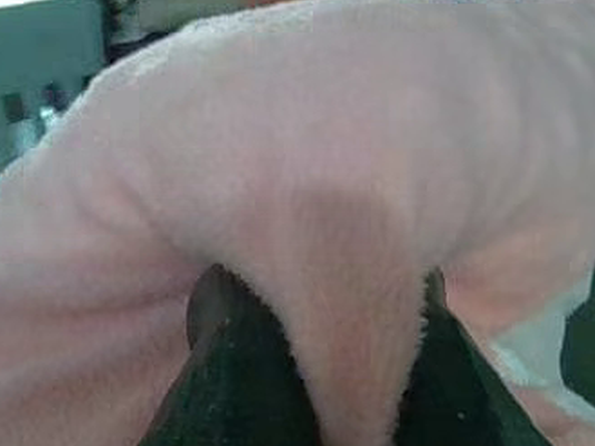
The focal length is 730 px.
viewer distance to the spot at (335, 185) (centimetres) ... 8
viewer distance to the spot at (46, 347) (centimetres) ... 11
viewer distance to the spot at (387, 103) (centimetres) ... 8
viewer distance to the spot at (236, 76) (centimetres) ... 9
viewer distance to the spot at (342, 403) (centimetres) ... 7
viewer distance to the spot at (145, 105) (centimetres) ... 10
